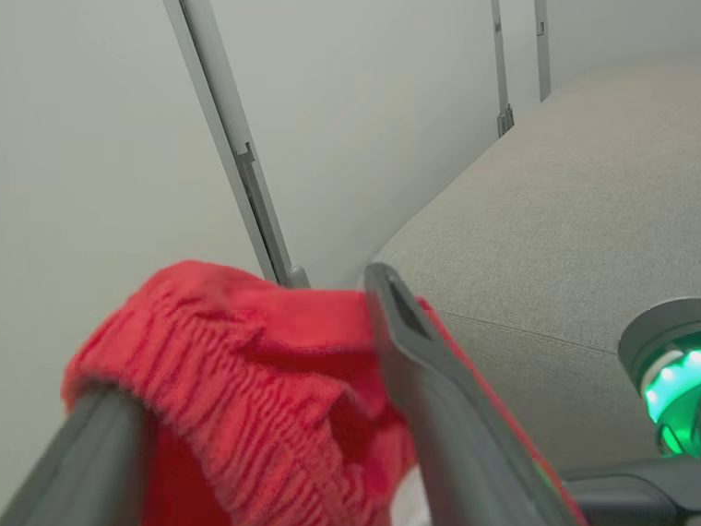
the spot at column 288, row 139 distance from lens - 82.2 cm
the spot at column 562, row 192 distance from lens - 61.8 cm
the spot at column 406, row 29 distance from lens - 106.2 cm
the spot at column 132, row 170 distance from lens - 59.3 cm
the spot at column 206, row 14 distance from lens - 64.6 cm
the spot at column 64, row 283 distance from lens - 54.3 cm
